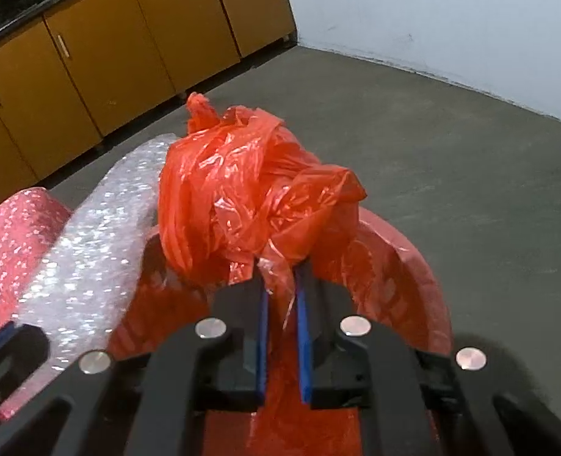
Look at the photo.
A string stretched from pixel (68, 344) to pixel (14, 43) would measure 63.1in.
The distance from the camera to pixel (68, 344) is 5.2in.
The image puts pixel (517, 289) at a depth of 26.3in.
From the lens, pixel (14, 43) is about 43.8in away.
The distance between the camera and pixel (282, 105) comes out to 57.2in.
In the real scene, pixel (401, 297) and pixel (15, 97) are separated by 65.4in, point to point.
